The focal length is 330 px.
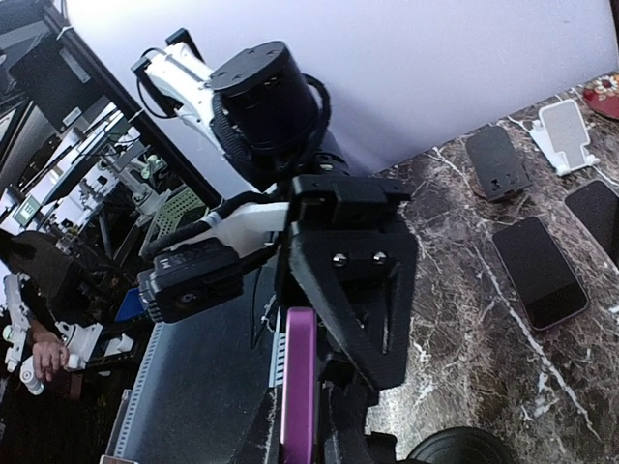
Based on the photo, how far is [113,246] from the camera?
3.31 meters

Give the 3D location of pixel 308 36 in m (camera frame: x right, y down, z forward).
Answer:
(0.013, -0.341, 0.507)

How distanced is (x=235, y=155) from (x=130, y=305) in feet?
3.83

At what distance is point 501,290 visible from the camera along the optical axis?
0.33 meters

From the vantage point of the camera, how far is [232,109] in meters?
0.19

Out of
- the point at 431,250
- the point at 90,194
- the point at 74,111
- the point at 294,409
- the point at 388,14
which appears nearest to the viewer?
the point at 294,409

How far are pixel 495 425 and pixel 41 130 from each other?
6629 millimetres

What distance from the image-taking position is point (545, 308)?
27.6 cm

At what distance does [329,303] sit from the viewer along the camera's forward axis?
0.14 metres

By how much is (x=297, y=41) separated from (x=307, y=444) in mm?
591

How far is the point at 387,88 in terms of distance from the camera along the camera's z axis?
55.9cm

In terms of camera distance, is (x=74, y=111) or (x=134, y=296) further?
(x=134, y=296)

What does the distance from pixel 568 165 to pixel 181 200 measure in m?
0.98

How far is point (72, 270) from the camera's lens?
2187 millimetres

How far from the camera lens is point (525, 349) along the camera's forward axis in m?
0.27

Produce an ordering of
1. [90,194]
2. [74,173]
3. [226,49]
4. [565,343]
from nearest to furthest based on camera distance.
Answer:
1. [565,343]
2. [226,49]
3. [74,173]
4. [90,194]

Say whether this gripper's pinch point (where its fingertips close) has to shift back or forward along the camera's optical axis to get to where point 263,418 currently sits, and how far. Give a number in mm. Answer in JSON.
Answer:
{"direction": "back", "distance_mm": 20}

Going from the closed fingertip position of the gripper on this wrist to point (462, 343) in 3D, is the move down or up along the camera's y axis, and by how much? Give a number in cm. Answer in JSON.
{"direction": "down", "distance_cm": 6.8}

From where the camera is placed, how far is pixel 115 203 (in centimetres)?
337.0

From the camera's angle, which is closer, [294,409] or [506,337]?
[294,409]

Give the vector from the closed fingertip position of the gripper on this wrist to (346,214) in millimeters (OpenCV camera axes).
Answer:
(22, -61, 67)

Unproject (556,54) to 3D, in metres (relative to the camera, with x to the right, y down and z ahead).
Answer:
(0.510, -0.355, 0.456)

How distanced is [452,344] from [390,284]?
226 millimetres

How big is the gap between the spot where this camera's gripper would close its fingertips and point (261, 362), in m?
0.40

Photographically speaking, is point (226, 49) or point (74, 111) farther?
point (74, 111)

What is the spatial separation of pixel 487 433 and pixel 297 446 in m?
0.28

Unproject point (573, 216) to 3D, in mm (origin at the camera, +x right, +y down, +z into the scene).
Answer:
(337, -21, 314)
